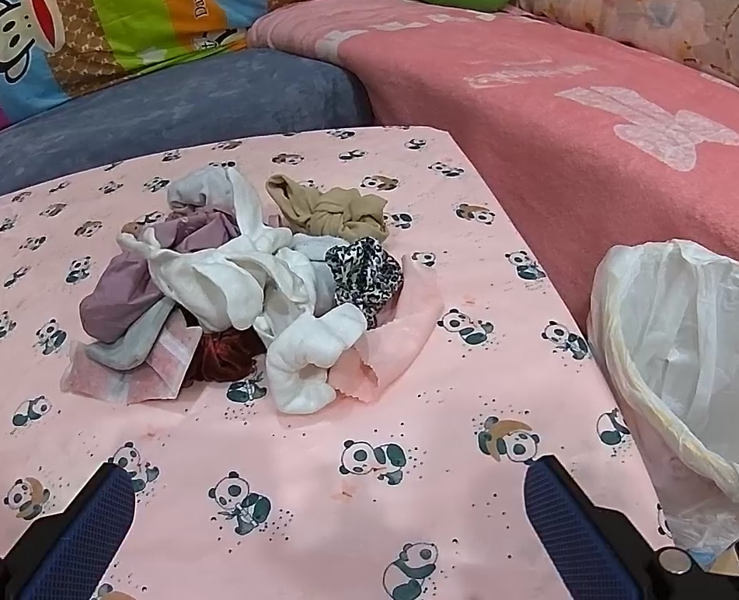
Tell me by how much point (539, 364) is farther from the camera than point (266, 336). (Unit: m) Estimated 0.041 meters.
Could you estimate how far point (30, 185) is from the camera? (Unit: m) 0.562 meters, roughly.
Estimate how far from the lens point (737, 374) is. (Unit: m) 0.373 meters or so.
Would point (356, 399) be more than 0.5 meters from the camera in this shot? No.
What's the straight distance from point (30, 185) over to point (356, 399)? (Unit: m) Estimated: 0.613 meters.
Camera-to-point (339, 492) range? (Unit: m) Maybe 0.230 meters.
